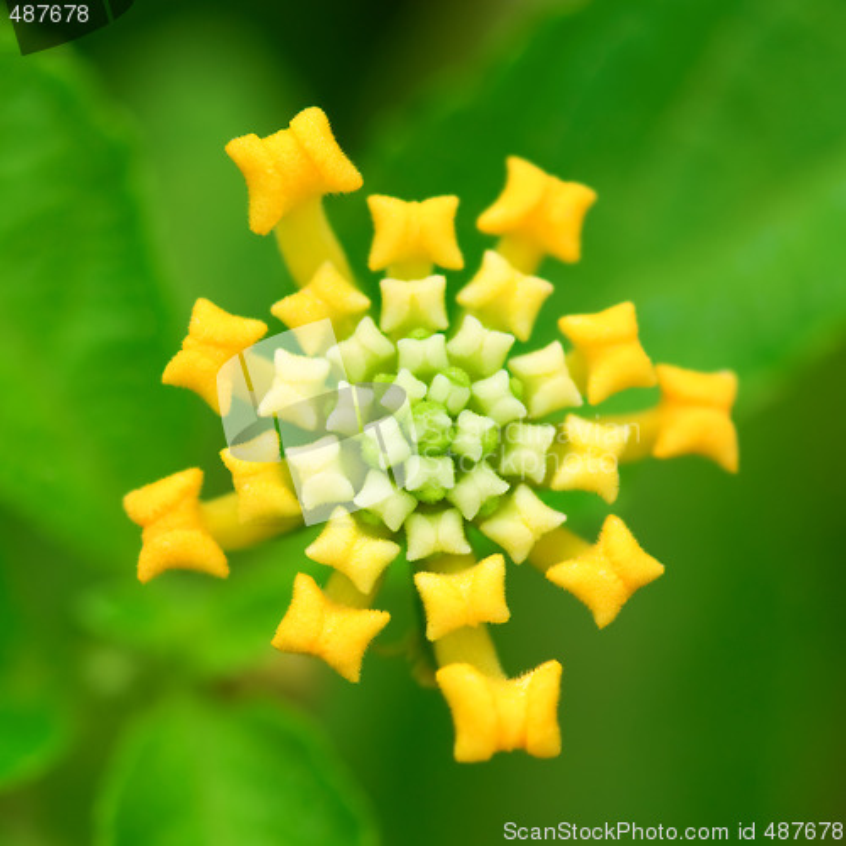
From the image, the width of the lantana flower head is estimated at 2.5 centimeters.
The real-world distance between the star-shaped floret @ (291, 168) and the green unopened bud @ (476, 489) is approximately 1.4 centimeters.
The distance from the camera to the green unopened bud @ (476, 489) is 7.3 centimeters.
